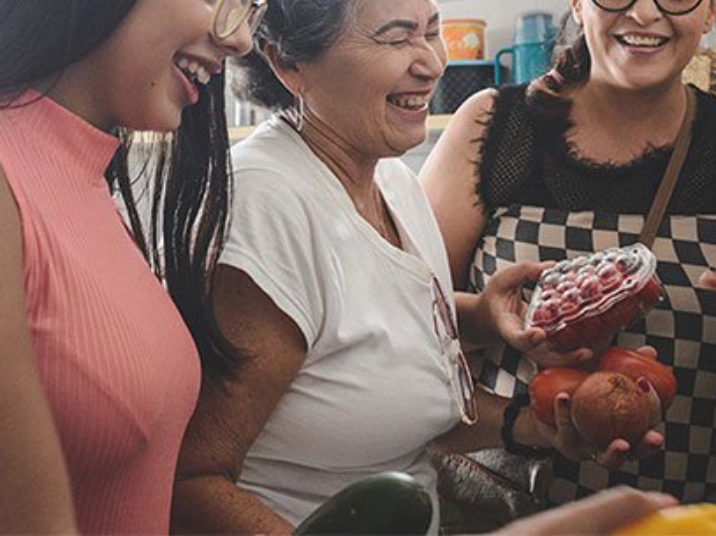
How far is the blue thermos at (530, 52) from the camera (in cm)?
159.5
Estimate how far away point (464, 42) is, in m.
1.62
